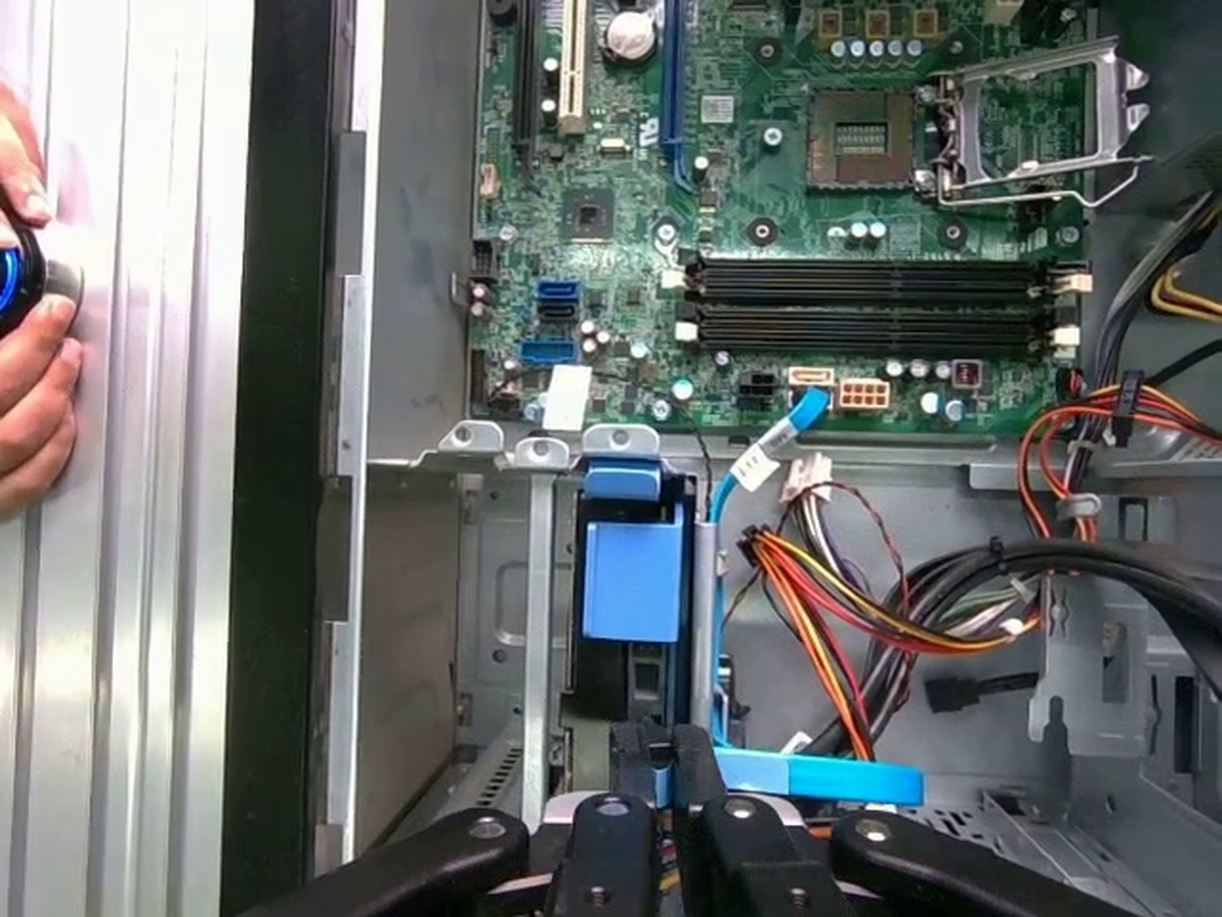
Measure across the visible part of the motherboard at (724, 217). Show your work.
Real size ≈ 24.4 cm
Edge pixels: (474, 217), (1083, 217)
Size in pixels = 1083 − 474 = 609 px
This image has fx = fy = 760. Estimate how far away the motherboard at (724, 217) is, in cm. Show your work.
Distance from the camera = focal length × real size / size in pixels = 760 × 24.4 / 609 = 30.4 cm
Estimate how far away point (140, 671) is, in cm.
35.0
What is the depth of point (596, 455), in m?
0.171
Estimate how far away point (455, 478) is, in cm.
31.5
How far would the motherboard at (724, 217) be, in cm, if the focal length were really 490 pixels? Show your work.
Distance from the camera = focal length × real size / size in pixels = 490 × 24.4 / 609 = 19.6 cm
